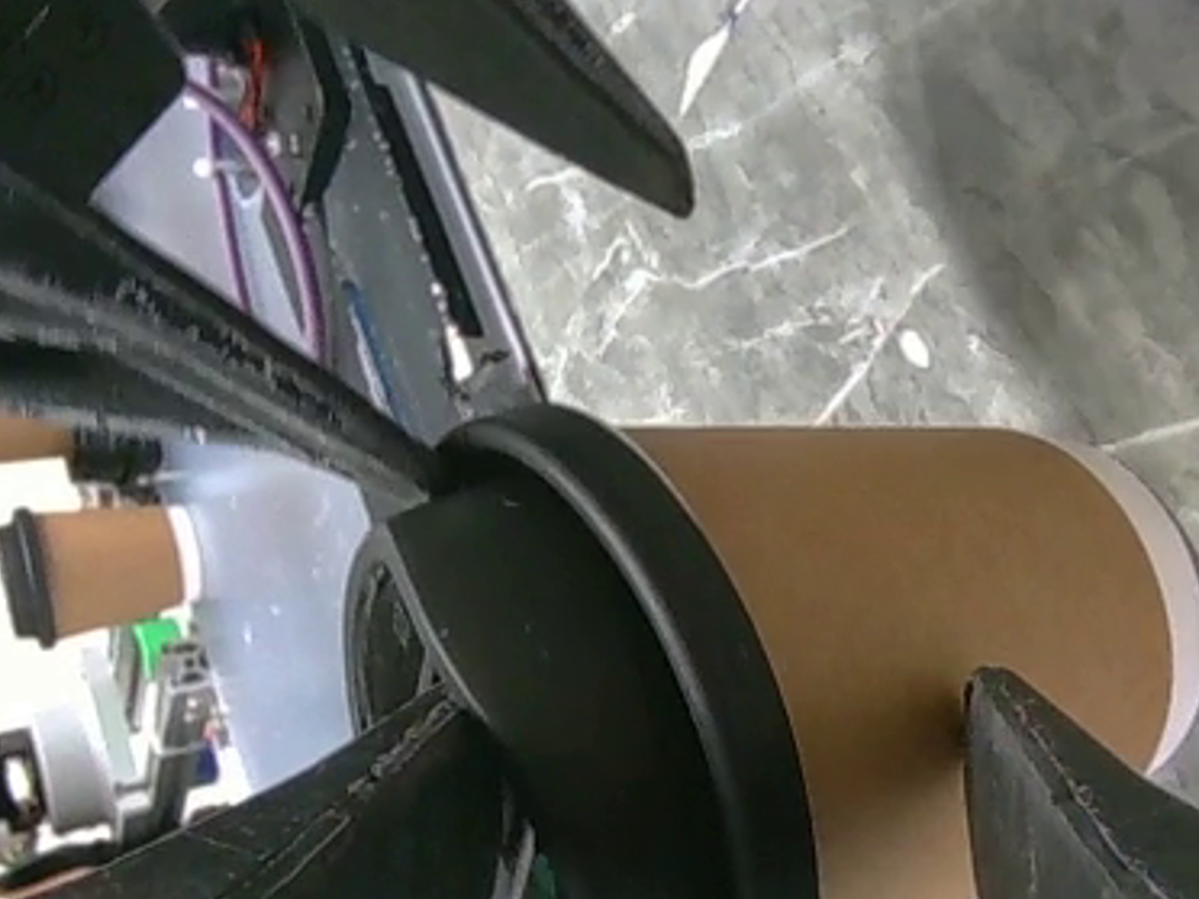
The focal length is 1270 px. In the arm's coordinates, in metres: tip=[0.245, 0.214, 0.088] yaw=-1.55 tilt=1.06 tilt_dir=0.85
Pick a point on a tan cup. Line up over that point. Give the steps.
Tan cup: at (900, 562)
Where the gripper would land: (1165, 583)
Gap right in the image ≈ 0.006 m (measured parallel to the ground, though from here the point appears left of the landing spot)
Gap up in the image ≈ 0.015 m
Image right, in the arm's axes = (cos(yaw), sin(yaw)) = (cos(-1.55), sin(-1.55)) = (0.021, -1.000)
Image up, in the arm's axes = (-sin(yaw), cos(yaw)) = (1.000, 0.021)
Move = gap right × image right + gap up × image up = 0.006 × (0.021, -1.000) + 0.015 × (1.000, 0.021) = (0.015, -0.006) m
New position = tip + move = (0.245, 0.214) + (0.015, -0.006) = (0.260, 0.208) m
Distance to move = √(0.015² + (-0.006)²) = 0.016 m
Lined up to begin with (within 0.02 m)? 0.016 < 0.02, so yes
